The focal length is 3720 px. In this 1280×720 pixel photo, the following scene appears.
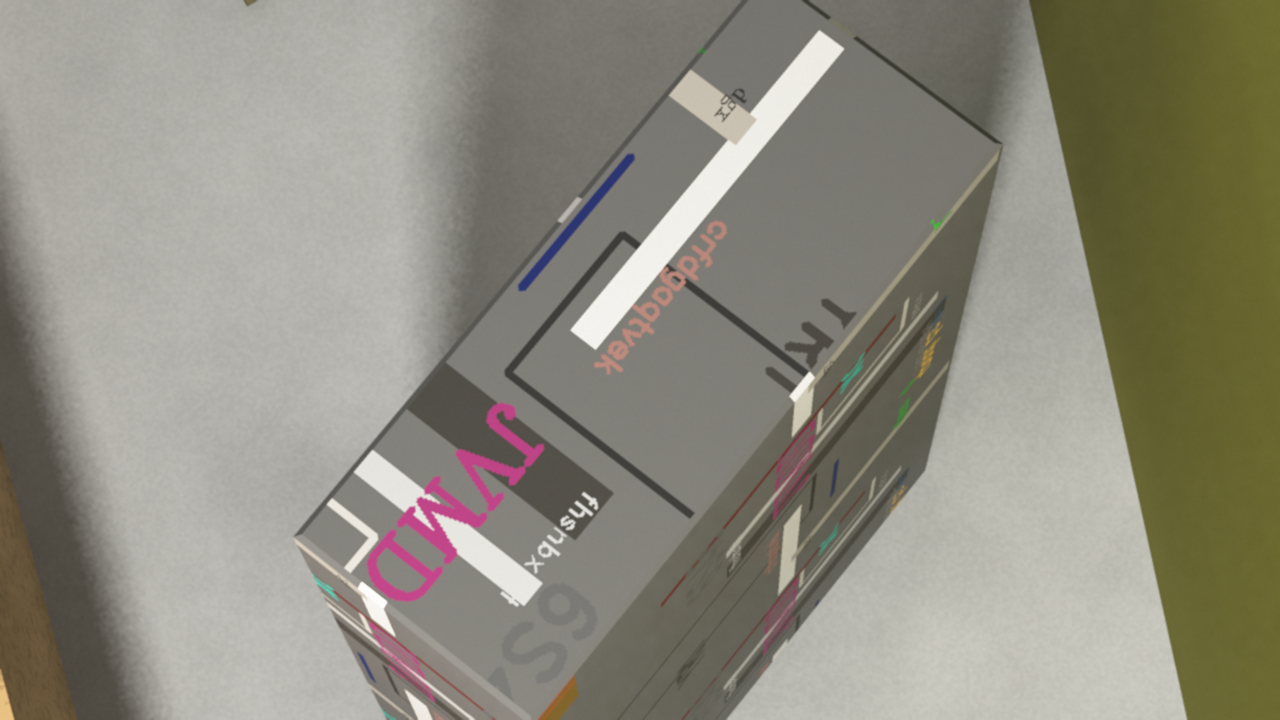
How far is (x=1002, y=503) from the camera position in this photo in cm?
60.7

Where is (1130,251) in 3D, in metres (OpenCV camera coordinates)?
(0.075, -0.017, 0.571)

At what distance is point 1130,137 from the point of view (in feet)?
1.815

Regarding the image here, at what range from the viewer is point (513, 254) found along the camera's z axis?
620 millimetres

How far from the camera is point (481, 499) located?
0.434 meters

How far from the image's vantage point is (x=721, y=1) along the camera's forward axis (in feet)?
2.069

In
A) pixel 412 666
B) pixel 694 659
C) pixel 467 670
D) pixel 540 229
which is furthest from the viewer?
pixel 540 229

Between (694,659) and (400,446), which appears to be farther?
(694,659)

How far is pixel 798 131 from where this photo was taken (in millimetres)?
444

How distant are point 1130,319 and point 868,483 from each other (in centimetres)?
5.8

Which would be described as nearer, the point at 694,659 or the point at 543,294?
the point at 543,294

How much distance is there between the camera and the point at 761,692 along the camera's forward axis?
60.0 cm

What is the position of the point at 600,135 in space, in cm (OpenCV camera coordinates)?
(-0.7, -3.8, 62.5)

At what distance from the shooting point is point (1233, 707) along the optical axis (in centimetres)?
55.2

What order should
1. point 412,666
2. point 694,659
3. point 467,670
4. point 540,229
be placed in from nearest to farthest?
point 467,670 < point 412,666 < point 694,659 < point 540,229

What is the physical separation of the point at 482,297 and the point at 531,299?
17.9cm

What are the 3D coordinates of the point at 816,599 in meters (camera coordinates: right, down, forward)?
(0.028, 0.038, 0.596)

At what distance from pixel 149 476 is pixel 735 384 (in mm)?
198

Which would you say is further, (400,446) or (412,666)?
(412,666)

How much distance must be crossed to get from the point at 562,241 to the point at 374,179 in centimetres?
18.6

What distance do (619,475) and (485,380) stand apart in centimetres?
2.0

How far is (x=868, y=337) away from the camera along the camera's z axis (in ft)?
1.488

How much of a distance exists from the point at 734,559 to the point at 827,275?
5.6 centimetres
